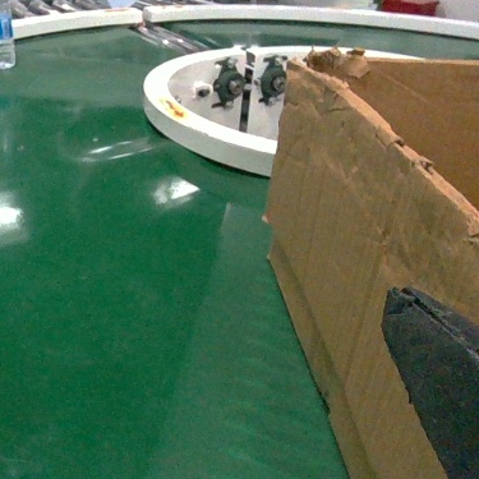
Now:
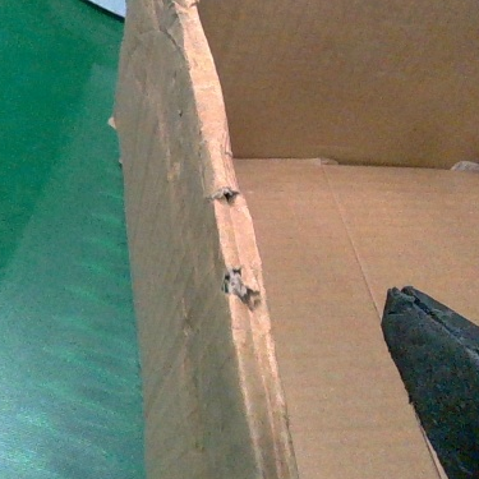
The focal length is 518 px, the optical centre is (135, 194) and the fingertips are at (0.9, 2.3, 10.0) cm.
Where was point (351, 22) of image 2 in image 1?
[437, 133]
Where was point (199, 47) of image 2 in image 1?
[359, 101]
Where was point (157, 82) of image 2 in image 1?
[322, 145]
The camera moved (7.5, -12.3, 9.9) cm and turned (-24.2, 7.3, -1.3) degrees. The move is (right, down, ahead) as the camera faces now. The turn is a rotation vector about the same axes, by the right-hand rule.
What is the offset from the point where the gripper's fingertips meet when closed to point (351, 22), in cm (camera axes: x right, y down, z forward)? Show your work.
In image 1: (437, 133)
Lens distortion: small
Without the rotation = (437, 133) rotated by (24.2, -7.3, 1.3) degrees = (394, -95)
Shift in y = -95 - 22 = -117 px
Pixels from centre = -95 - 194 = -289 px
Depth = (focal length · move down - pixels from centre · move ahead) / shift = (518 · (-12.3) - (-289) · 9.9) / (-117) = (-6371.4 - (-2861.1)) / (-117) = -3510.3 / (-117) = 30.0 cm
Right of the camera ≈ 12.6 cm
Down from the camera ≈ -10.1 cm
From the fingertips = (right, down, depth) - fingertips = (12.6, -10.1, 30.0) - (0.9, 2.3, 10.0) = (11.7, -12.4, 20.0) cm
Is that point where the fingertips would close? no
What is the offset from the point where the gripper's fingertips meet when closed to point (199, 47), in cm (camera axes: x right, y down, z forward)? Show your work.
In image 1: (359, 101)
Lens distortion: small
Without the rotation = (359, 101) rotated by (24.2, -7.3, 1.3) degrees = (321, -143)
Shift in y = -143 - 47 = -190 px
Pixels from centre = -143 - 194 = -337 px
Depth = (focal length · move down - pixels from centre · move ahead) / shift = (518 · (-12.3) - (-337) · 9.9) / (-190) = (-6371.4 - (-3336.3)) / (-190) = -3035.1 / (-190) = 16.0 cm
Right of the camera = (x - centre x) · depth / focal length = (199 - 135) · 16.0 / 518 = 2.0 cm
Down from the camera = (y - centre y) · depth / focal length = (47 - 194) · 16.0 / 518 = -4.5 cm
From the fingertips = (right, down, depth) - fingertips = (2.0, -4.5, 16.0) - (0.9, 2.3, 10.0) = (1.1, -6.8, 6.0) cm
Is that point where the fingertips would close? no
